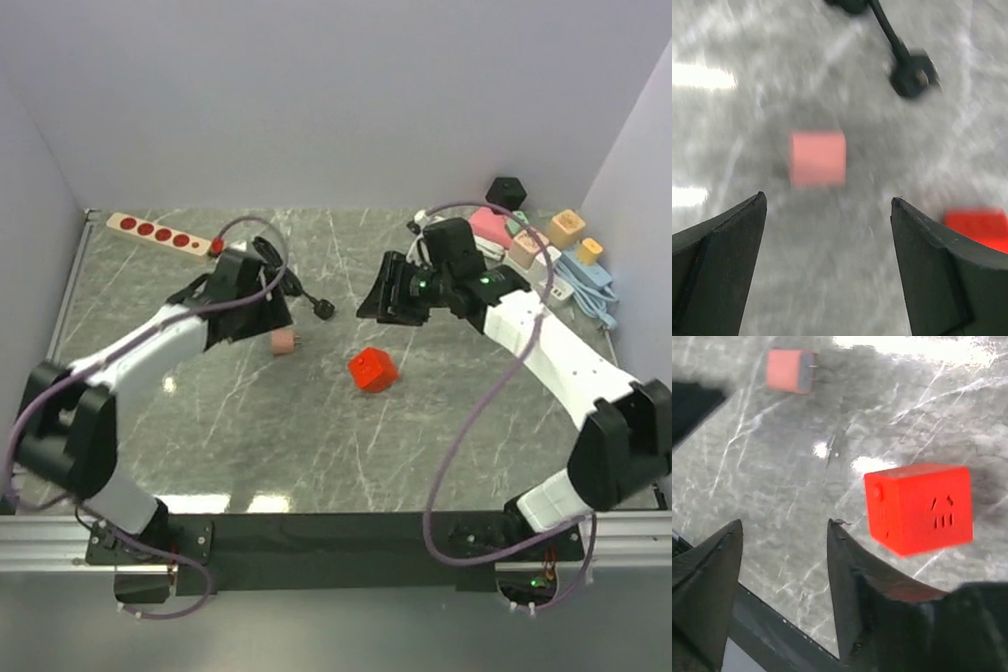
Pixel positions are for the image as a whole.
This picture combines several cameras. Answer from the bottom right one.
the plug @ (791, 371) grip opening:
52 mm
